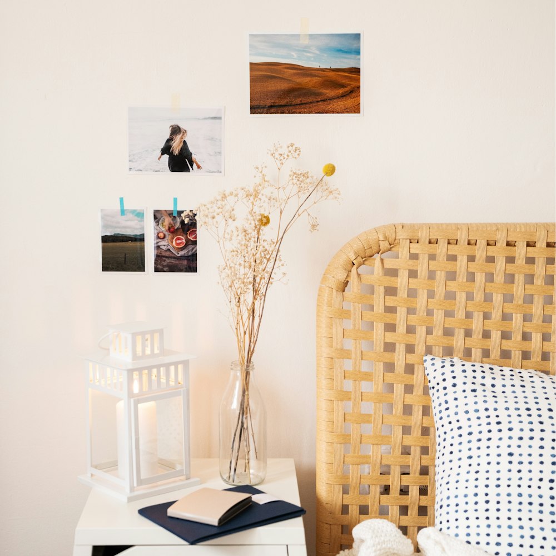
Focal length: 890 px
[INFO] estimated depth of the small landscape photo @ x=304, y=74 (feet): 4.8
[INFO] the clear glass vase @ x=243, y=428 depth from viewpoint (feet): 4.5
[INFO] the photo of woman on beach @ x=175, y=140 depth (feet): 4.8
[INFO] lens-to-navy blue book distance (feet): 4.1
